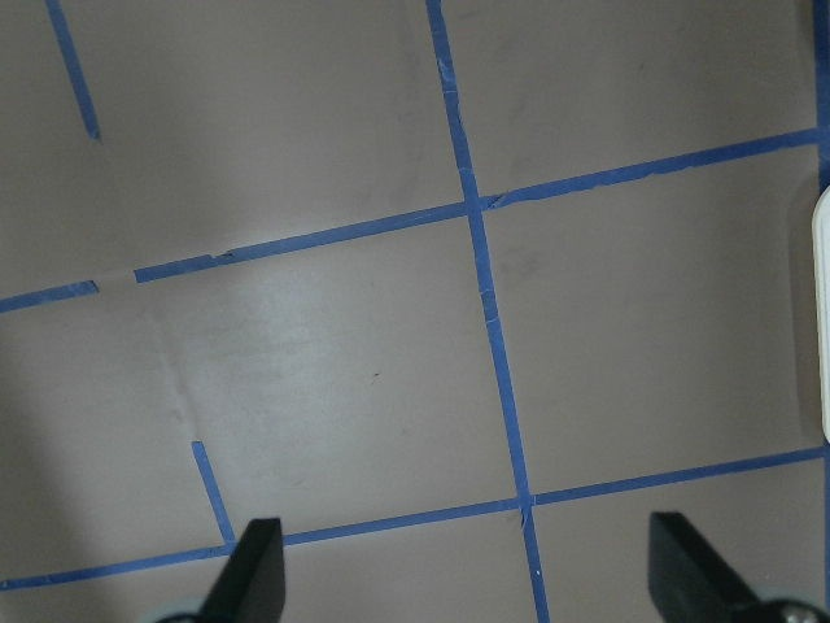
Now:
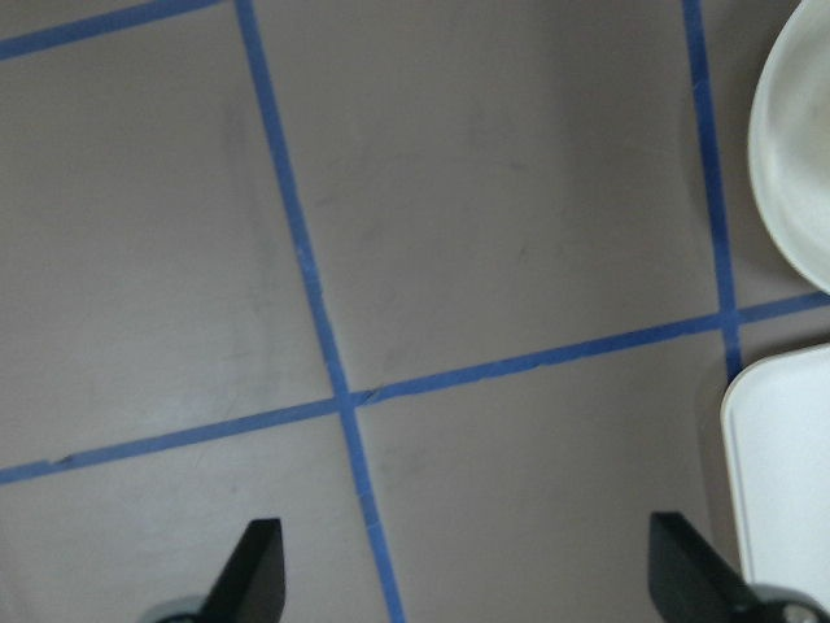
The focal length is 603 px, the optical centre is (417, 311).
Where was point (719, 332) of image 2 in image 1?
[815, 147]
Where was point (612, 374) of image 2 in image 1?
[715, 184]
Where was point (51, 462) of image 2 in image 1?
[214, 257]
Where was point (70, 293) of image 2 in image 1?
[238, 100]
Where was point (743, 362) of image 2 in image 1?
out of view
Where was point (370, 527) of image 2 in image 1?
[488, 323]
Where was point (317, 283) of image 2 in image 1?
[455, 93]
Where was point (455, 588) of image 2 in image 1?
[560, 381]
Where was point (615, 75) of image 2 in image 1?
out of view
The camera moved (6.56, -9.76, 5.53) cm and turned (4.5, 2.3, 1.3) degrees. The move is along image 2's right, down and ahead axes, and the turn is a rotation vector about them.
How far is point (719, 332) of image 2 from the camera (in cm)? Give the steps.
Same point in image 1: (815, 147)
Lens distortion: small
Corrected for the turn = (815, 147) rotated by (-4.5, -2.3, -1.3) degrees = (771, 192)
Parallax in y = 192 - 332 = -140 px
Pixels from centre = 192 - 311 = -119 px
Depth = (focal length · move down - pixels from centre · move ahead) / parallax = (603 · (-9.76) - (-119) · 5.53) / (-140) = (-5885.28 - (-658.07)) / (-140) = -5227.21 / (-140) = 37.3 cm
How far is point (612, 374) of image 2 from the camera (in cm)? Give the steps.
Same point in image 1: (715, 184)
Lens distortion: small
Corrected for the turn = (715, 184) rotated by (-4.5, -2.3, -1.3) degrees = (679, 228)
Parallax in y = 228 - 374 = -146 px
Pixels from centre = 228 - 311 = -83 px
Depth = (focal length · move down - pixels from centre · move ahead) / parallax = (603 · (-9.76) - (-83) · 5.53) / (-146) = (-5885.28 - (-458.99)) / (-146) = -5426.29 / (-146) = 37.2 cm
